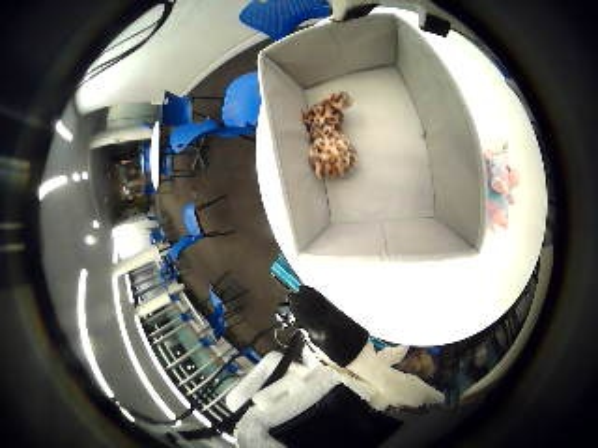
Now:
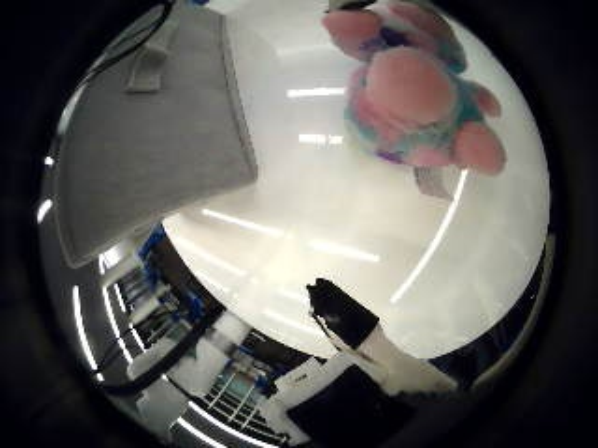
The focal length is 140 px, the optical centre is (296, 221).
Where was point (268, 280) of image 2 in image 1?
[411, 277]
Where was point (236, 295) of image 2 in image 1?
[363, 296]
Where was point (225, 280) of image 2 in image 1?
[360, 284]
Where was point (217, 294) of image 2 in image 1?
[331, 298]
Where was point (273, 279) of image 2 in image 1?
[417, 275]
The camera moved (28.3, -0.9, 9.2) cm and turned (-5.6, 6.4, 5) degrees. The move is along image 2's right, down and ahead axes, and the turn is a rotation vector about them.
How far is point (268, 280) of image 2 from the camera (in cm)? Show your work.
Same point in image 1: (411, 277)
Lens distortion: too large to triangulate
Depth by eye ≈ 19.6 cm
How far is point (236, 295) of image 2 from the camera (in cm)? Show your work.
Same point in image 1: (363, 296)
Lens distortion: too large to triangulate
Depth by eye ≈ 26.6 cm
